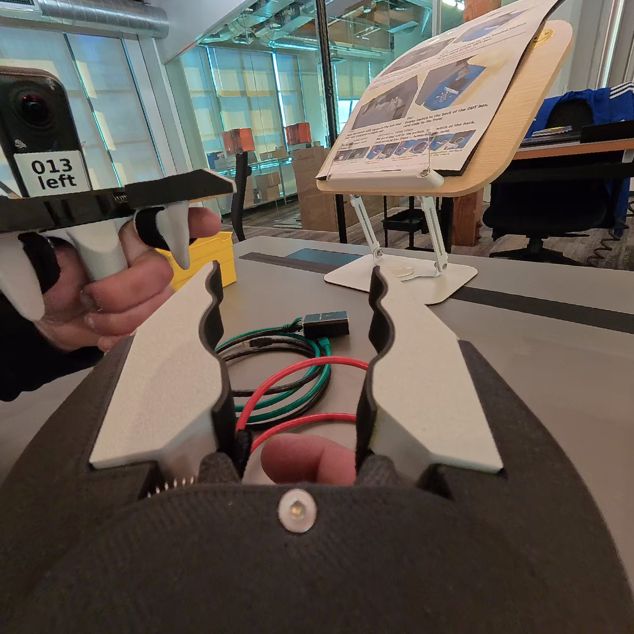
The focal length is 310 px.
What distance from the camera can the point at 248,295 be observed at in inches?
22.62

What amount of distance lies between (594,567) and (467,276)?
0.52m

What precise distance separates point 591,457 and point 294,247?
694 mm

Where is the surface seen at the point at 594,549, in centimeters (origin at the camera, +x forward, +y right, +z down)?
(5.5, 4.3, 3.6)

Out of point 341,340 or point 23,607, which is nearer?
point 23,607

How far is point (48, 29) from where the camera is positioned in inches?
136.78

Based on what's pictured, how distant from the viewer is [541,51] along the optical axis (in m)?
0.36

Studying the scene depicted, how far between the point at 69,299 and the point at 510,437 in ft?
0.82

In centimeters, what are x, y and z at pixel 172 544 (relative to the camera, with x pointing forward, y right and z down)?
(4.7, -2.2, 3.3)

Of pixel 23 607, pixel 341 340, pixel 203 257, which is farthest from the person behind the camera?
pixel 203 257

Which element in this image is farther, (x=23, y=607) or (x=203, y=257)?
(x=203, y=257)

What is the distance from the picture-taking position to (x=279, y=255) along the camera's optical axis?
2.537ft

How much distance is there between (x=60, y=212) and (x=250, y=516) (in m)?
0.22

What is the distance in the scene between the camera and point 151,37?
3967mm

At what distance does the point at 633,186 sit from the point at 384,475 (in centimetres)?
478.6

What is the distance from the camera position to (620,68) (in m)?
2.95

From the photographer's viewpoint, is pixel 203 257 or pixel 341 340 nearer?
pixel 341 340

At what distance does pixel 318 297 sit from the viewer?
0.53 metres

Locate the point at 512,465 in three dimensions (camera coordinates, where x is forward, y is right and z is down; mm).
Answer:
(65, 37, 28)

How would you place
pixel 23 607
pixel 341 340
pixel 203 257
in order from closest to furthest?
pixel 23 607 < pixel 341 340 < pixel 203 257

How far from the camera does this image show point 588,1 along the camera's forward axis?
2.85 m

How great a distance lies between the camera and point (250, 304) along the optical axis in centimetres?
54.2

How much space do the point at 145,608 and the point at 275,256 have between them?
0.76 metres
